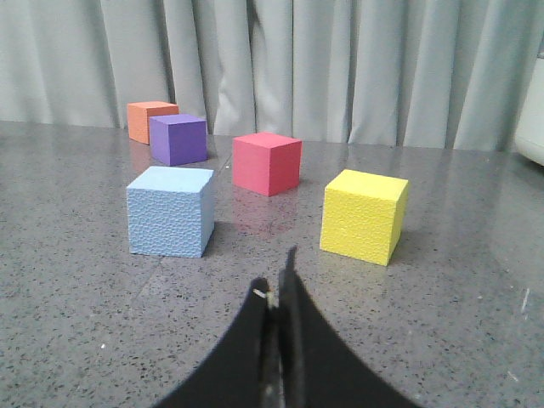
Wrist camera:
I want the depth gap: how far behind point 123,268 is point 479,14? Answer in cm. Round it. 35
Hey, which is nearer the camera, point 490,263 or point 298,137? point 490,263
